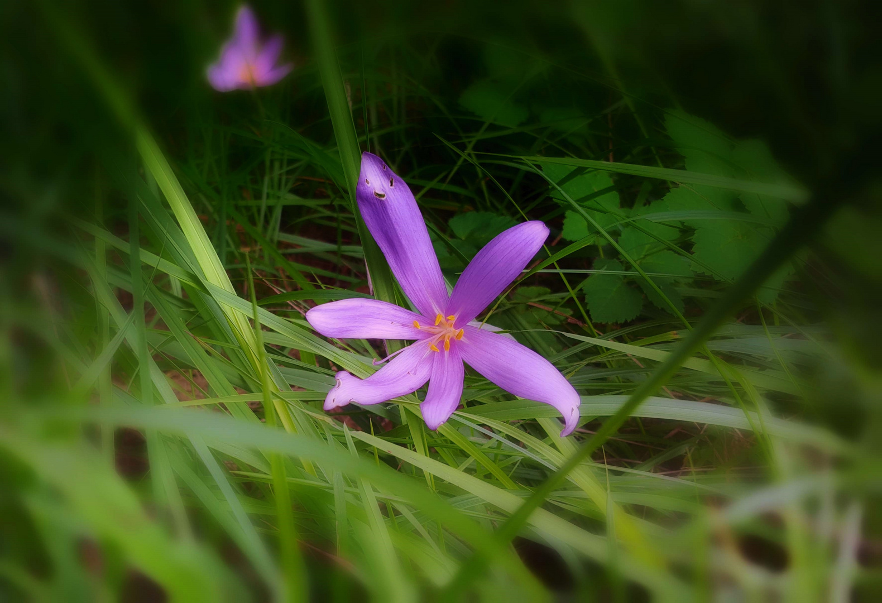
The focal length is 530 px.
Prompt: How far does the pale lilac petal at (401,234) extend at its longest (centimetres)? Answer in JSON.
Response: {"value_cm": 4.3}

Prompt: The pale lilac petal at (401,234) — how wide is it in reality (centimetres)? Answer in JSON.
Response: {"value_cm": 1.2}

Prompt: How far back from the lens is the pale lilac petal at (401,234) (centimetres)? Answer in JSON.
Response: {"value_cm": 13.0}

